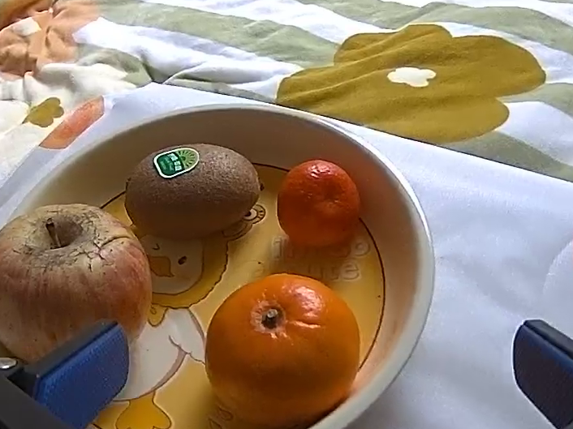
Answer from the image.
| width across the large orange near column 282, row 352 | 0.05 metres |
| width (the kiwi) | 0.04 metres |
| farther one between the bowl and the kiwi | the kiwi |
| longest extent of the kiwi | 0.06 metres |
